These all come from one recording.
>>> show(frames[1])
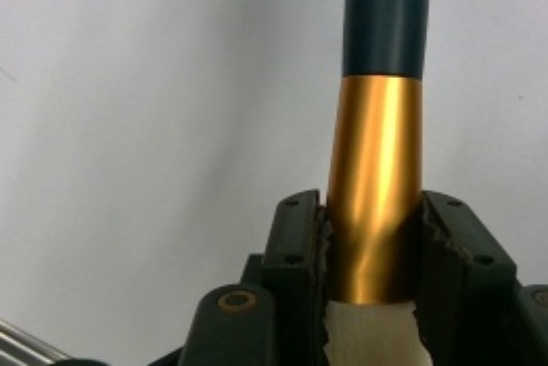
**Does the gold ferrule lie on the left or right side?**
right

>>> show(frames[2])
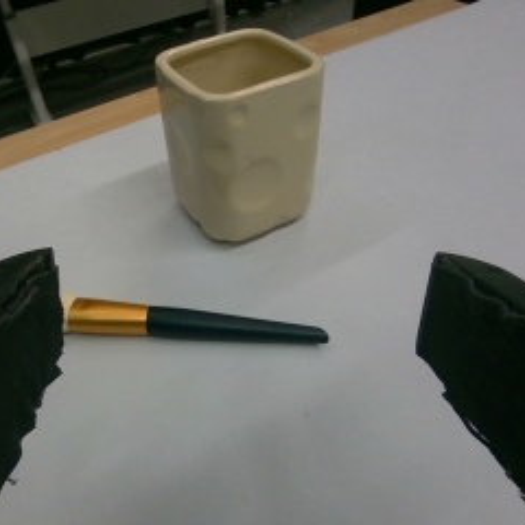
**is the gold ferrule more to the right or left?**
left

